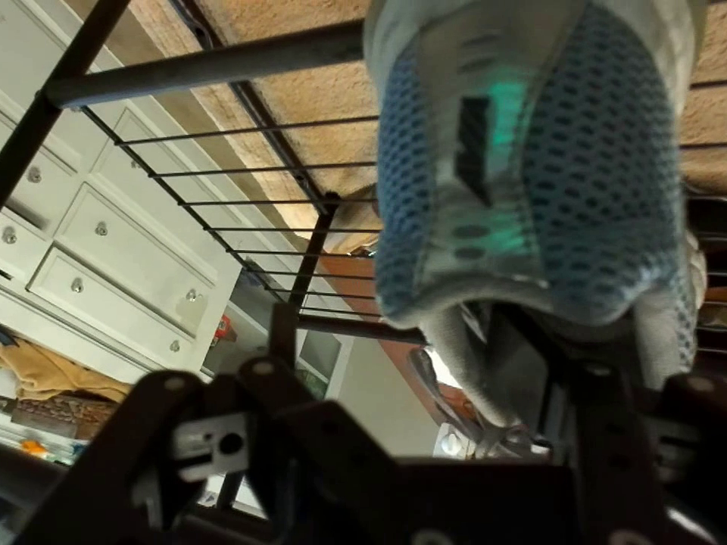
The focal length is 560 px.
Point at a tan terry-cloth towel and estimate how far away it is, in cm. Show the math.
Location: (49, 373)
Opposite edges: (45, 399), (63, 356)
Span in pixels = sqrt((63 - 45)**2 + (399 - 356)**2) = 47 px
Actual span ~ 14.7 cm
Depth = focal length * actual span / span in pixels = 560 * 14.7 / 47 = 175.1 cm
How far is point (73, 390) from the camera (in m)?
1.711
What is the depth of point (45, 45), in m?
1.531
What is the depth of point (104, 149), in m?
1.693
